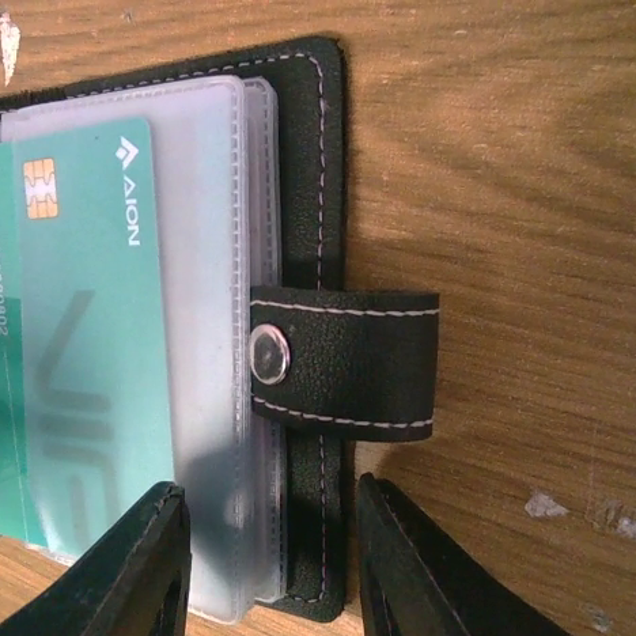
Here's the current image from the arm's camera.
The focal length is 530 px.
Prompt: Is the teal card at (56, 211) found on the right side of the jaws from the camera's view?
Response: no

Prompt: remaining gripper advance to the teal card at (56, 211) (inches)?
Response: 1 inch

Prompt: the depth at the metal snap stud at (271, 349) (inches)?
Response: 3 inches

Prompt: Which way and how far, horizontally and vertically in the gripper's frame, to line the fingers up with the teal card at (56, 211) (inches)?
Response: left: 2 inches, then up: 2 inches

